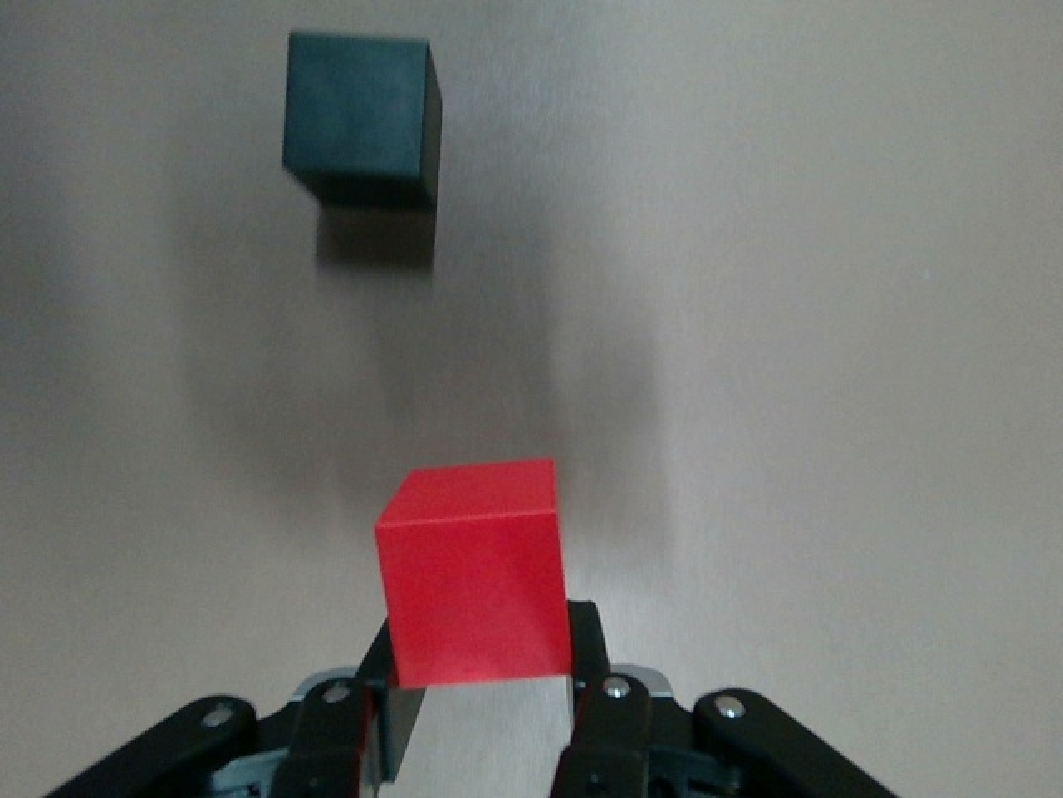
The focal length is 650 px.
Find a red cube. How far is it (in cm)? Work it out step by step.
Position in the image: (467, 532)
Opposite edges: (383, 582), (562, 565)
Apparent size = √((562 - 383)² + (582 - 565)²) = 180 px
Physical size ≈ 3.3 cm
Depth = focal length × physical size / apparent size = 650 × 3.3 / 180 = 11.9 cm
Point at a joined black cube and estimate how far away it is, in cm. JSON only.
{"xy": [362, 107], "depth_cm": 15.0}
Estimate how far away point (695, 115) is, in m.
0.191
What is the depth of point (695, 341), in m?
0.193
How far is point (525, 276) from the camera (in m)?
0.190
